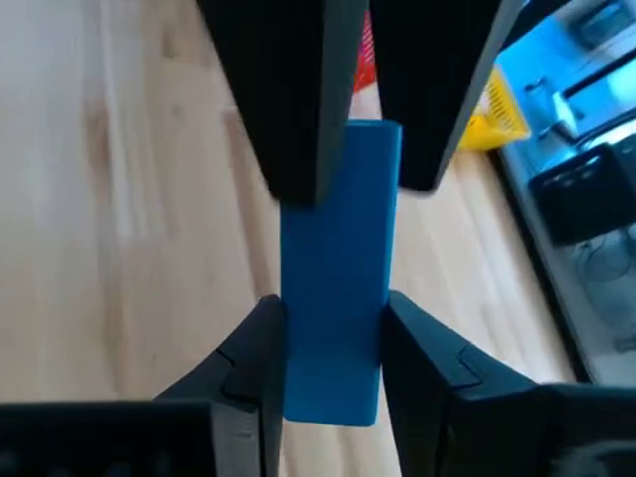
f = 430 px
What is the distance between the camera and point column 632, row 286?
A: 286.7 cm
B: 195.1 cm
A

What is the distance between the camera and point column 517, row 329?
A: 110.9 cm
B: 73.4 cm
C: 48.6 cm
C

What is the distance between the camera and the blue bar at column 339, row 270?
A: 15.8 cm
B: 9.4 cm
B

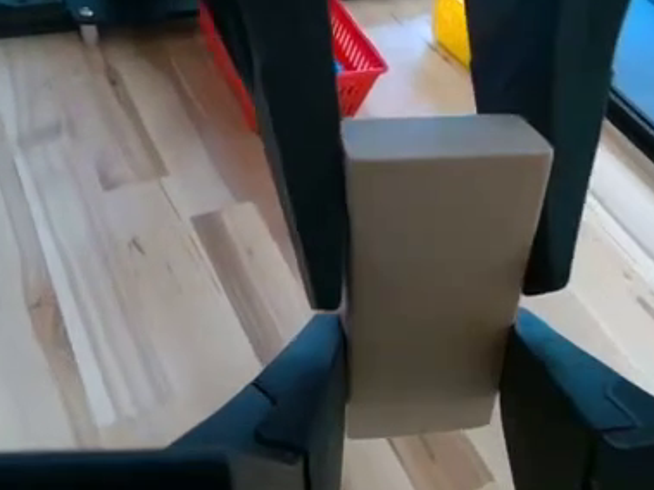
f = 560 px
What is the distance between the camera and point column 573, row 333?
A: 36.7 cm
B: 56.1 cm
A

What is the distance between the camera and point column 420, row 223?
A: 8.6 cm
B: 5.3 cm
A

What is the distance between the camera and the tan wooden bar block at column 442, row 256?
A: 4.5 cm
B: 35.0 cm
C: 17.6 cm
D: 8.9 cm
D

